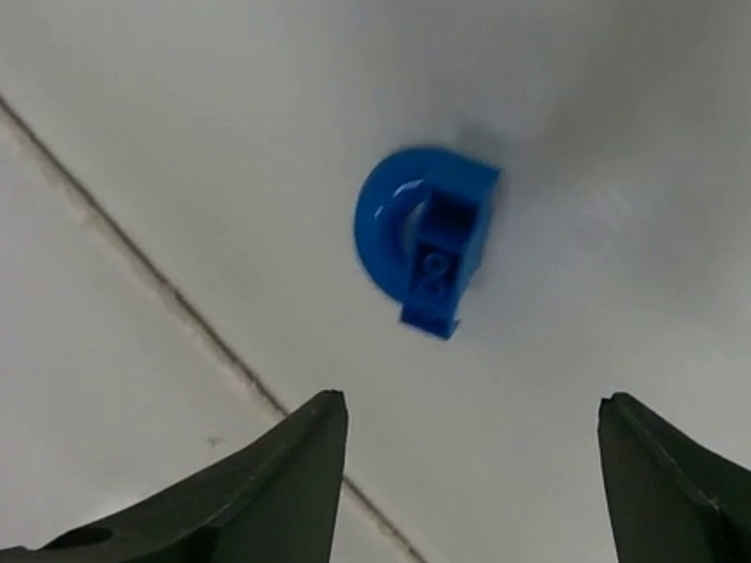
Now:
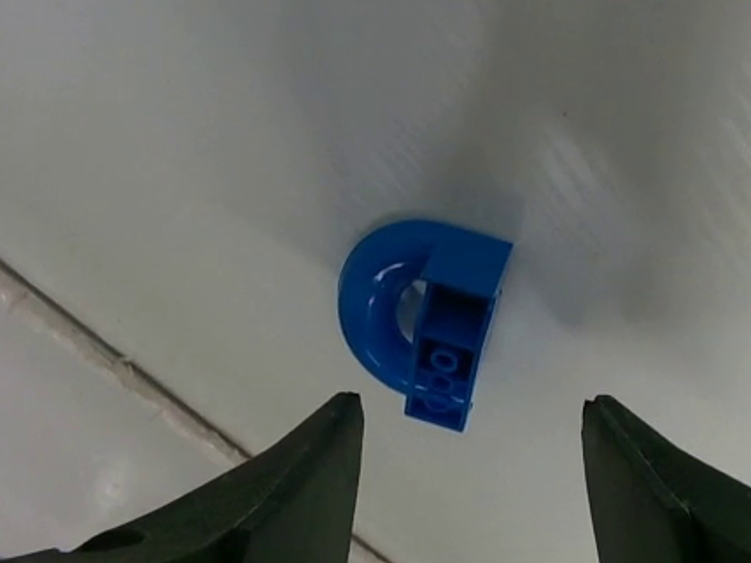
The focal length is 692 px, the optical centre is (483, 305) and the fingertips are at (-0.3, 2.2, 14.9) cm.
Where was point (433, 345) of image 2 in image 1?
[426, 250]
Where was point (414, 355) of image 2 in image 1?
[410, 266]
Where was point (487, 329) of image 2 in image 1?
[474, 237]
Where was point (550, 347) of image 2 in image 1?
[545, 275]
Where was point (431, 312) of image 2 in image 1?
[429, 219]
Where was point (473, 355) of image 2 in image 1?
[460, 258]
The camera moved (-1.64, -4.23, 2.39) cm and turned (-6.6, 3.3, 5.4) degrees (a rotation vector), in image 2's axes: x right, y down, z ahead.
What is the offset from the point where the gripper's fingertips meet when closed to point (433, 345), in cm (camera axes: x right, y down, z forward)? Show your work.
In image 1: (426, 250)
Lens distortion: small
With the camera's turn undone = (426, 250) rotated by (6.6, -3.3, -5.4) degrees = (376, 176)
Disparity in y = 176 - 345 = -169 px
Pixels from centre = 176 - 305 = -129 px
Depth = (focal length × move down - pixels from centre × move ahead) / disparity = (692 × (-4.23) - (-129) × 2.39) / (-169) = (-2927.16 - (-308.31)) / (-169) = -2618.85 / (-169) = 15.5 cm
Right of the camera = (x - centre x) × depth / focal length = (433 - 483) × 15.5 / 692 = -1.1 cm
Down from the camera = (y - centre y) × depth / focal length = (345 - 305) × 15.5 / 692 = 0.9 cm
From the fingertips = (right, down, depth) - fingertips = (-1.1, 0.9, 15.5) - (-0.3, 2.2, 14.9) = (-0.8, -1.3, 0.6) cm
Is that point where the fingertips would close? maybe
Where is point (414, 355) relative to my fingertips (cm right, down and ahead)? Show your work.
In image 1: (410, 266)
Lens distortion: small
With the camera's turn undone = (410, 266) rotated by (6.6, -3.3, -5.4) degrees = (361, 194)
Disparity in y = 194 - 355 = -161 px
Pixels from centre = 194 - 305 = -111 px
Depth = (focal length × move down - pixels from centre × move ahead) / disparity = (692 × (-4.23) - (-111) × 2.39) / (-161) = (-2927.16 - (-265.29)) / (-161) = -2661.87 / (-161) = 16.5 cm
Right of the camera = (x - centre x) × depth / focal length = (414 - 483) × 16.5 / 692 = -1.6 cm
Down from the camera = (y - centre y) × depth / focal length = (355 - 305) × 16.5 / 692 = 1.2 cm
From the fingertips = (right, down, depth) - fingertips = (-1.6, 1.2, 16.5) - (-0.3, 2.2, 14.9) = (-1.3, -1.0, 1.6) cm
Is that point where the fingertips would close? no
